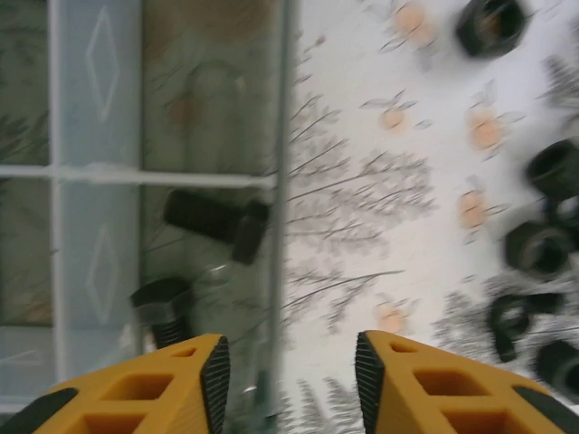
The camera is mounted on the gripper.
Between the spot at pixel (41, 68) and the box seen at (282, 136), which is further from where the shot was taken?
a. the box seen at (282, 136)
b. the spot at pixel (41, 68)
b. the spot at pixel (41, 68)
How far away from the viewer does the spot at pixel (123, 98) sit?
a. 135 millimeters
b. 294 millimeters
a. 135 millimeters
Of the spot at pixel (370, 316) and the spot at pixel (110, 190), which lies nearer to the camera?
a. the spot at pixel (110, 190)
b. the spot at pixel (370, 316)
a. the spot at pixel (110, 190)
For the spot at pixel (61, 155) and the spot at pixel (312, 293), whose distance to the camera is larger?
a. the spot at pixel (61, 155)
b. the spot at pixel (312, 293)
b. the spot at pixel (312, 293)
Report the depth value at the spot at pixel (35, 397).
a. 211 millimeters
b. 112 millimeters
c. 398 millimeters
b. 112 millimeters
